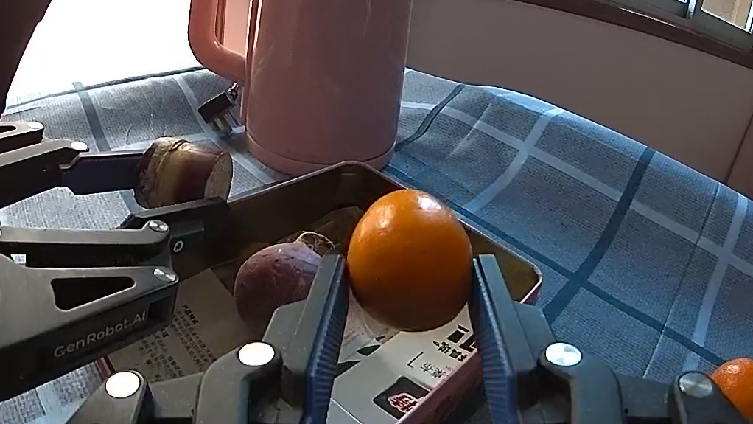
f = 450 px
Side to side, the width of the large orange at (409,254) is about 3.2 cm.
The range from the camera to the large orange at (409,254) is 10.9 cm.
